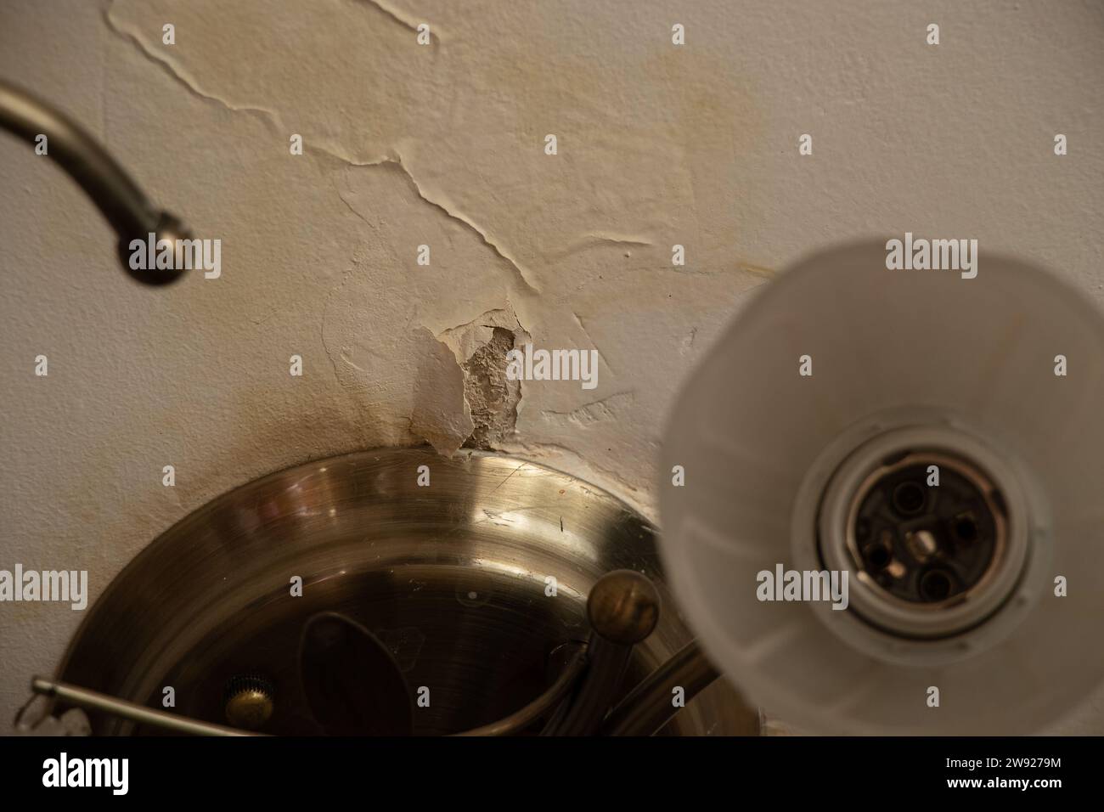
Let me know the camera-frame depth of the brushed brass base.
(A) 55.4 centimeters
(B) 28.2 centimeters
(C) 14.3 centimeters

B

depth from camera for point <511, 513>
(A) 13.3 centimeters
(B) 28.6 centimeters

B

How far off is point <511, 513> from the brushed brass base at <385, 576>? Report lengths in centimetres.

3.2 centimeters

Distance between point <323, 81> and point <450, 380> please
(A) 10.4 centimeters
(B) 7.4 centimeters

B

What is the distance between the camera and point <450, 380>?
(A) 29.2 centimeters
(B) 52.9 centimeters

A

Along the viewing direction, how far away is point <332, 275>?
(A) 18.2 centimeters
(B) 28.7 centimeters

B

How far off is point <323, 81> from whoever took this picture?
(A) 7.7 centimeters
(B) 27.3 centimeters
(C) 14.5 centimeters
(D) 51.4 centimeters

B

